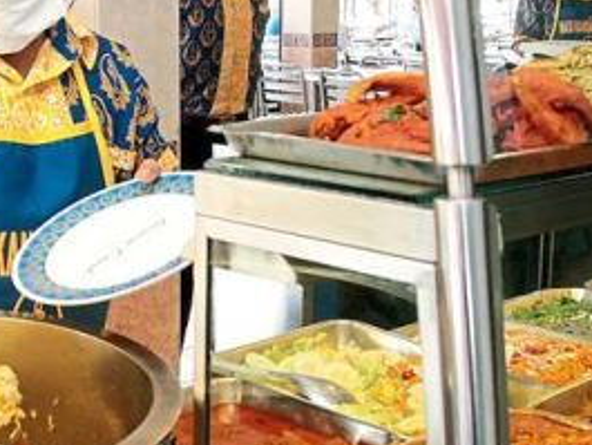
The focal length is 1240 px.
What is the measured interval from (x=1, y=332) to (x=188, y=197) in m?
0.36

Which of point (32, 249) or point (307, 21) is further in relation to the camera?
point (307, 21)

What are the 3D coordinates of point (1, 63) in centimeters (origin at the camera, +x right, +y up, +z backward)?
(-57, 31, -237)

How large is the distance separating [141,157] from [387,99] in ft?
3.80

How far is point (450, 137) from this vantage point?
125 centimetres

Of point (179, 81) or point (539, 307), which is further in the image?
point (179, 81)

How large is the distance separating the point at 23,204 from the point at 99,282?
0.69 meters

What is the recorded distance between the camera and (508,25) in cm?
161

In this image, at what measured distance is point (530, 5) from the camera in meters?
1.75

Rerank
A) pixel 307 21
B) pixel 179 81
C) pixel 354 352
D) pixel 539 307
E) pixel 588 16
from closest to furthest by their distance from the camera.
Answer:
pixel 354 352, pixel 588 16, pixel 539 307, pixel 179 81, pixel 307 21

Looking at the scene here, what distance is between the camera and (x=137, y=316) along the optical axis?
194 inches

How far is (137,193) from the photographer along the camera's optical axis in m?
1.92

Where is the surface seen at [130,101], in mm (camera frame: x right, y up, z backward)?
(-341, 250, -2555)

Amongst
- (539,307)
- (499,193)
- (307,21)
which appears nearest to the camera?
(499,193)

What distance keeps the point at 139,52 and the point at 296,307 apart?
4093 mm

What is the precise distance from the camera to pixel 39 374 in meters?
1.74

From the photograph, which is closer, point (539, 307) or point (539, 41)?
point (539, 41)

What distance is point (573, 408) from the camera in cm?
227

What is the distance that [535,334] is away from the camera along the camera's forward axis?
2487 mm

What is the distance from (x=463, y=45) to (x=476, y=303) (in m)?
0.25

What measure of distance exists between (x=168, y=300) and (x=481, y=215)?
363 centimetres

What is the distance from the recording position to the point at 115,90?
2.53 m

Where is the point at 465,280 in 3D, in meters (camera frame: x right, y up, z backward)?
(0.16, -0.06, -1.24)
